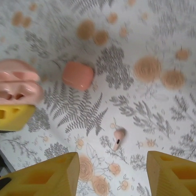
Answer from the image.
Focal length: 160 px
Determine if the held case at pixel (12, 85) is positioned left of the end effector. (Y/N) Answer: Y
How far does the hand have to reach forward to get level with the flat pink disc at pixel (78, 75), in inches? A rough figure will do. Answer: Approx. 8 inches
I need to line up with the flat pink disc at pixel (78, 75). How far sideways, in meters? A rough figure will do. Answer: Left by 0.06 meters
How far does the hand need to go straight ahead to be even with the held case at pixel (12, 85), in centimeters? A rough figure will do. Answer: Approx. 7 centimeters
